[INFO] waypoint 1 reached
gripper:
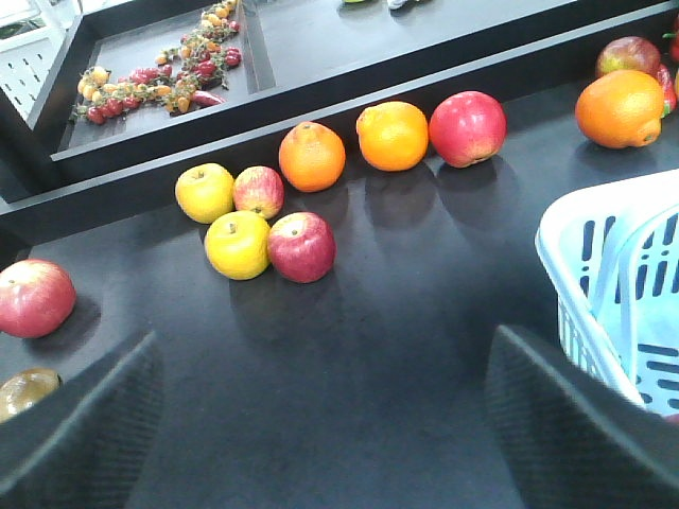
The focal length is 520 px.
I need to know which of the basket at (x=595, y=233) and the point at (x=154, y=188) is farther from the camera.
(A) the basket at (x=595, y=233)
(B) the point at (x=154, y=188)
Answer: (B)
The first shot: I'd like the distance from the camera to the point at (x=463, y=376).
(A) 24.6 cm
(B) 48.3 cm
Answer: (B)
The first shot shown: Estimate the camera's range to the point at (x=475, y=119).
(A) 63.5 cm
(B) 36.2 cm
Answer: (A)
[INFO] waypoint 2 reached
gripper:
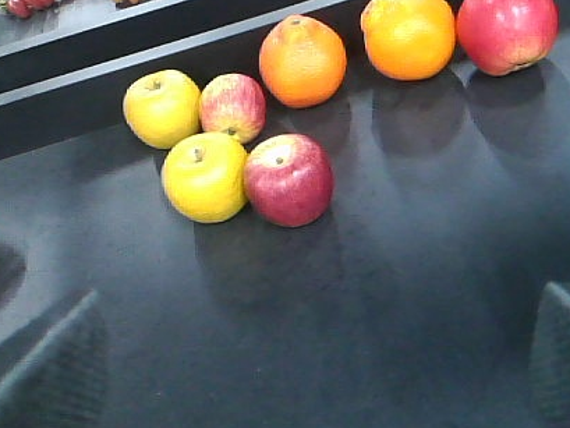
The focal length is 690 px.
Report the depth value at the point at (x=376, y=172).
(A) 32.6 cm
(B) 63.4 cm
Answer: (B)
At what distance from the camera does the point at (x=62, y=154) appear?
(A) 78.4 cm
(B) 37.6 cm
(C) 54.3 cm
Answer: (A)
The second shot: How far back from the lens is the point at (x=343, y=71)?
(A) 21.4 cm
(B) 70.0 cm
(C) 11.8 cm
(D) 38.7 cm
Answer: (B)
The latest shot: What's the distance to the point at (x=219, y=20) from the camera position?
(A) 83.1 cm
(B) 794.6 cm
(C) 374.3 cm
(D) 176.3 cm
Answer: (A)
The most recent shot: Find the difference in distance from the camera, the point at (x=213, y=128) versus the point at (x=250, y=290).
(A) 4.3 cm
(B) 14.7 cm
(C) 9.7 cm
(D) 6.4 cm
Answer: (C)
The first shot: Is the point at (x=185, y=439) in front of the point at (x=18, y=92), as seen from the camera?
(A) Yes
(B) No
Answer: (A)
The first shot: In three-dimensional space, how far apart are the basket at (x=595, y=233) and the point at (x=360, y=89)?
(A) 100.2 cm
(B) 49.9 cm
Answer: (B)
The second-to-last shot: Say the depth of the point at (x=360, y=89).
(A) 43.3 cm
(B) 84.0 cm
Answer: (B)
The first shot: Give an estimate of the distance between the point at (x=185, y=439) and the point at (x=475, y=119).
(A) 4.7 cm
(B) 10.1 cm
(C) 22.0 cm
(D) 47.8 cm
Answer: (D)
